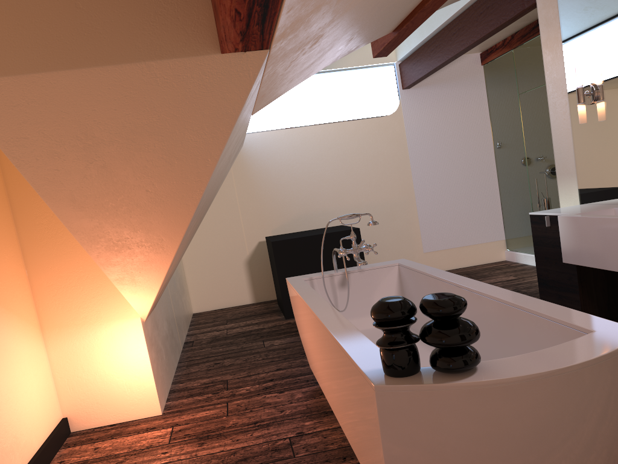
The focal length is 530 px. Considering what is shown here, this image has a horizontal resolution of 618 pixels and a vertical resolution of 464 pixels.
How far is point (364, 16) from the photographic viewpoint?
2155mm

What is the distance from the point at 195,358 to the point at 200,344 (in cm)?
44

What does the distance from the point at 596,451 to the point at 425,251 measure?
505 centimetres

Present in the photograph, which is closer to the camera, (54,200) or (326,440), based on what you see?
(54,200)

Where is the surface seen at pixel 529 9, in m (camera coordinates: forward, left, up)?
(3.76, -1.55, 1.71)

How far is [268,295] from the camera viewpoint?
625 cm

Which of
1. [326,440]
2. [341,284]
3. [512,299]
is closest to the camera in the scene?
[512,299]

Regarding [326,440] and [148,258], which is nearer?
[148,258]

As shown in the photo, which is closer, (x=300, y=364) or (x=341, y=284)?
(x=341, y=284)

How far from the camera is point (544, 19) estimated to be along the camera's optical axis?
11.5 ft

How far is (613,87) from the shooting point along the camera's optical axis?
300cm

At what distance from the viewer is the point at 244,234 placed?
6.12 meters

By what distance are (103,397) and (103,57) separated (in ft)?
7.63

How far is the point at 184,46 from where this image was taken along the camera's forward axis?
54.3 inches

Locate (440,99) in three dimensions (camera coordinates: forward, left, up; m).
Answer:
(6.35, -1.57, 1.82)

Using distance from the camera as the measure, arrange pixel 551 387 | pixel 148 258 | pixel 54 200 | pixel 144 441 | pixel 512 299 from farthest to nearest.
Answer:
pixel 144 441
pixel 148 258
pixel 512 299
pixel 54 200
pixel 551 387

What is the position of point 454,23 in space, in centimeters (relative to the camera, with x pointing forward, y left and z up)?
(476, -130, 204)

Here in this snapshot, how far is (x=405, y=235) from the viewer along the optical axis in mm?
6419

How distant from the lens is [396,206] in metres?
6.37

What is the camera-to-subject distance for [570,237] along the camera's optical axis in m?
2.90

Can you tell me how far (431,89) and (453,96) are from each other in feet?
0.95

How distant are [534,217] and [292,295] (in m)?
1.59

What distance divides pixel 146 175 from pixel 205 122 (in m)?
0.33
